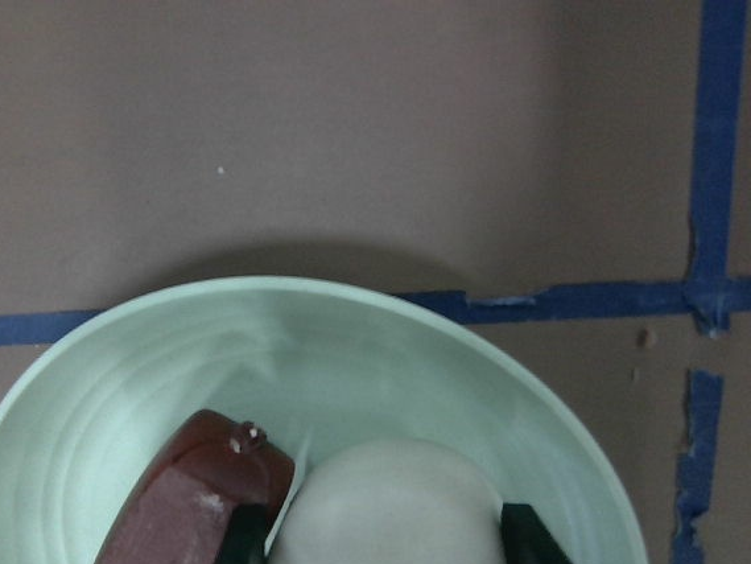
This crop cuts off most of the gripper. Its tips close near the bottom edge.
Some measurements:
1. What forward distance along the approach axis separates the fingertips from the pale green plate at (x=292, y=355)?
It's 0.8 inches.
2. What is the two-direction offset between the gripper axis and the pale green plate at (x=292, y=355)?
It's 0.9 inches to the left and 1.8 inches up.
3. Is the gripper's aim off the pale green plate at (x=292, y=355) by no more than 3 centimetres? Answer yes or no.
No.
